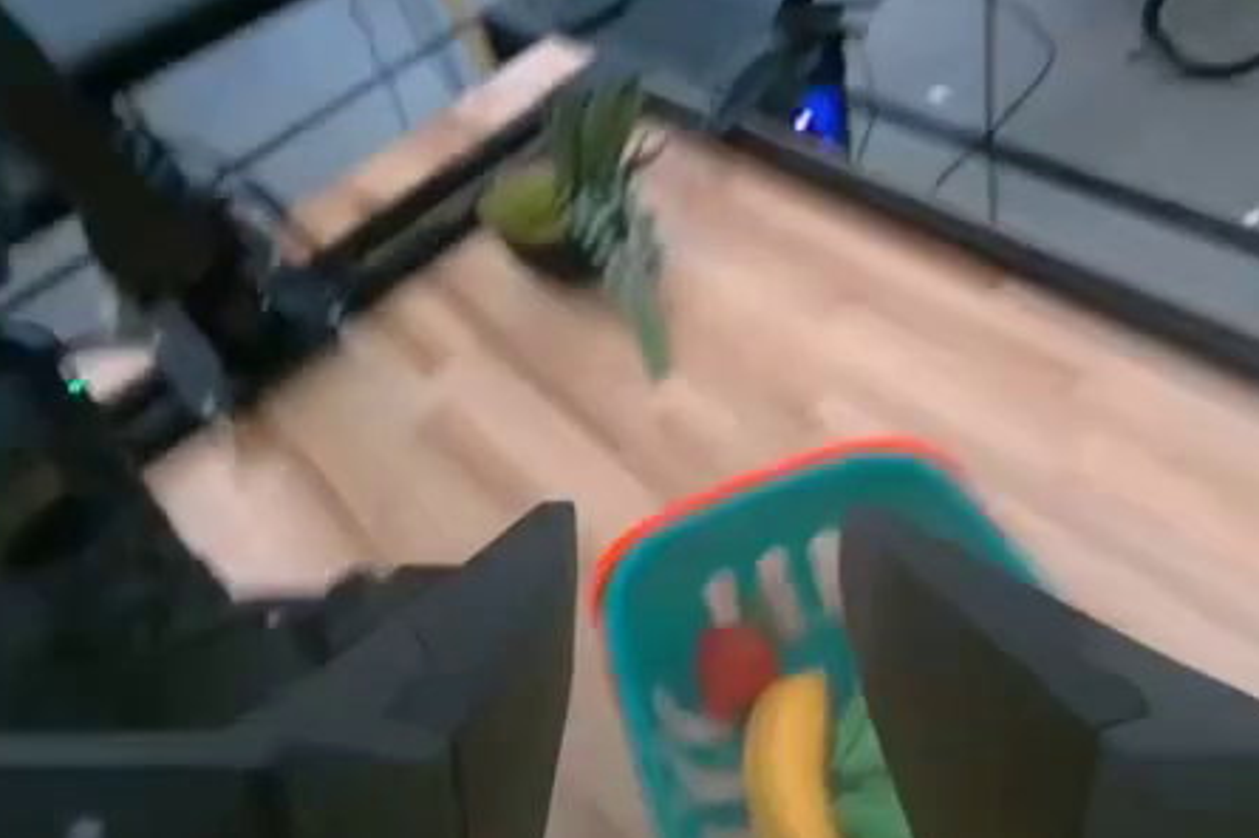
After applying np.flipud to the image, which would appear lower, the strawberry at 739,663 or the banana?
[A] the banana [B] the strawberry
B
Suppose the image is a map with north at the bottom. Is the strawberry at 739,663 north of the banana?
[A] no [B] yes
A
